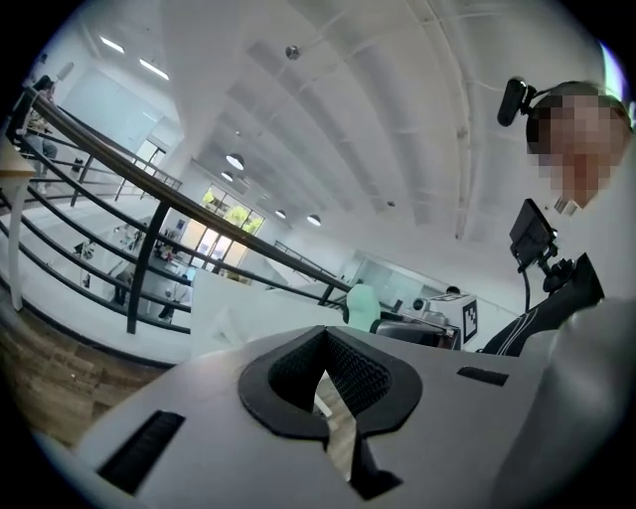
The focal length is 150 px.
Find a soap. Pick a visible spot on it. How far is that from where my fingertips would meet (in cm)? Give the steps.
Where the fingertips would meet: at (332, 322), depth ≈ 11.0 cm
Soap: at (361, 304), depth ≈ 16.4 cm
Forward = object depth - fingertip depth = 16.4 - 11.0 = 5.4 cm
Right of the fingertips ≈ 3.7 cm
Down from the fingertips ≈ 0.5 cm
Distance = √(forward² + right² + down²) = √(5.4² + 3.7² + 0.5²) = 6.6 cm
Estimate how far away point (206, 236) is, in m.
5.57
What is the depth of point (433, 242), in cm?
365.3
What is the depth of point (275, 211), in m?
6.81
